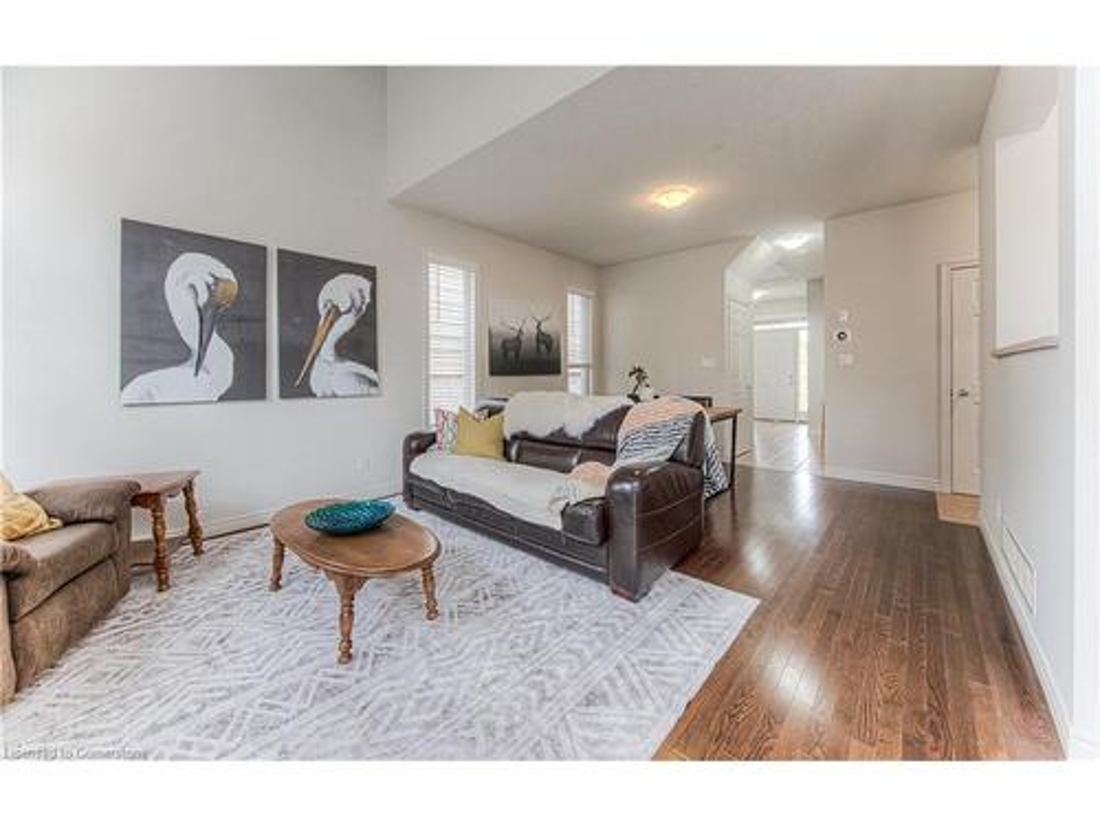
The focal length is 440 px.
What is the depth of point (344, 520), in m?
1.984
